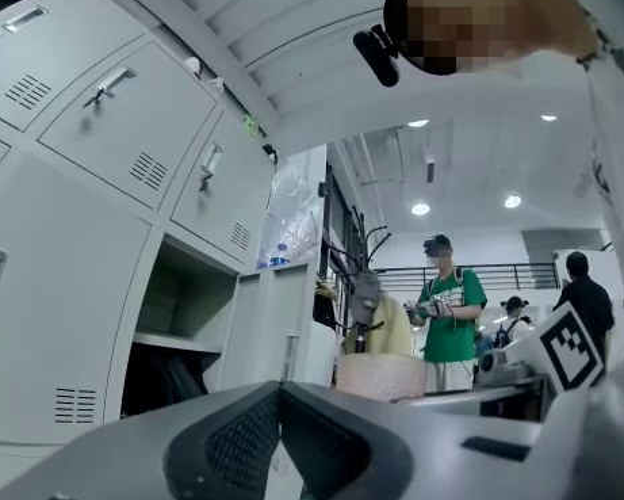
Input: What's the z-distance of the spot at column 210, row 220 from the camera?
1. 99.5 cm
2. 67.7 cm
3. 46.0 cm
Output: 3. 46.0 cm
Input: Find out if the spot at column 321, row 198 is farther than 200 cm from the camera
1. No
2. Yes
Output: 2. Yes
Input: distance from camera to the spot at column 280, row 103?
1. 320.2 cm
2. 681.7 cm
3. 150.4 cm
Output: 3. 150.4 cm
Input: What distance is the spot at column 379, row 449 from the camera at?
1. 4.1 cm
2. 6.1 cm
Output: 1. 4.1 cm
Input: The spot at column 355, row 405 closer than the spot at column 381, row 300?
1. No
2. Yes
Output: 2. Yes
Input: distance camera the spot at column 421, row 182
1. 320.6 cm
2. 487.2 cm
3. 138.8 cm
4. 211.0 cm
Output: 2. 487.2 cm
